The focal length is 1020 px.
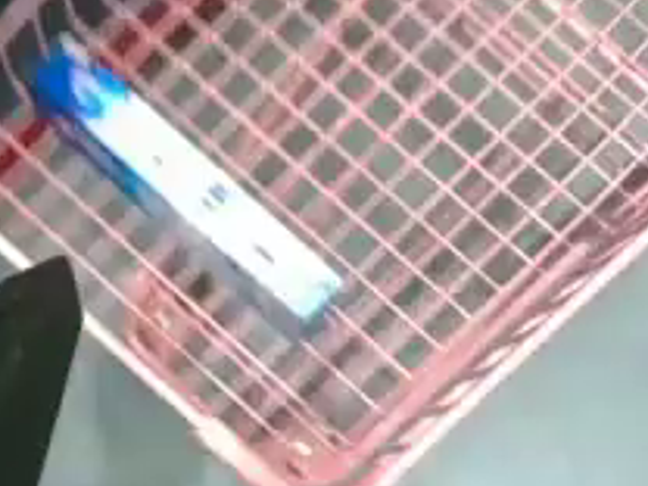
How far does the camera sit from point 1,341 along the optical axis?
0.354 feet

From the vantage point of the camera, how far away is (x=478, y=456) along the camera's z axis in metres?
1.155

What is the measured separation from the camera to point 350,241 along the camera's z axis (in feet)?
4.000

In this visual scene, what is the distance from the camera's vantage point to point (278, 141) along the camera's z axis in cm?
122.5

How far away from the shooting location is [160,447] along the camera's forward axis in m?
1.160

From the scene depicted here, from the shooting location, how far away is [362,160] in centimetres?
122.1
